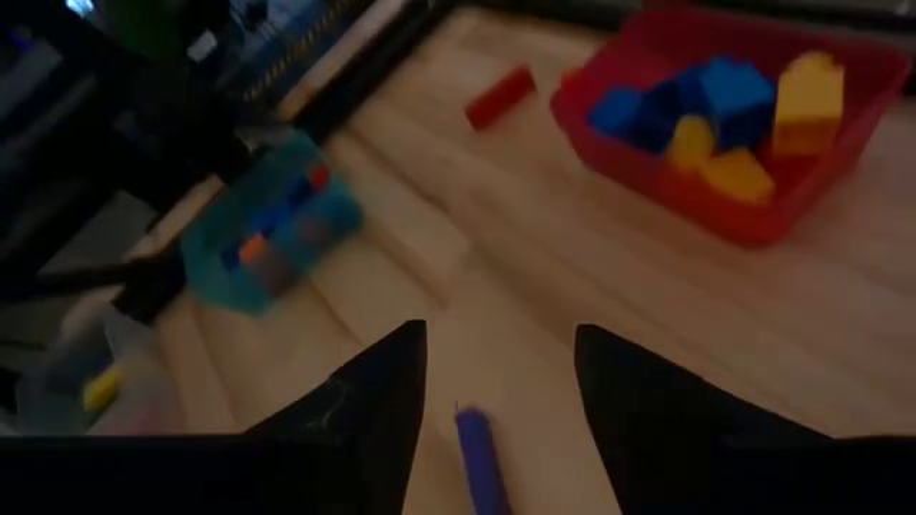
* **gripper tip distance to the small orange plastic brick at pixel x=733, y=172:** 26.4 cm.
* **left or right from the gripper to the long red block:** Right.
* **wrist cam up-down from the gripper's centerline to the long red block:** Up: 5.1 cm.
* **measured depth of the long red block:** 47.1 cm.
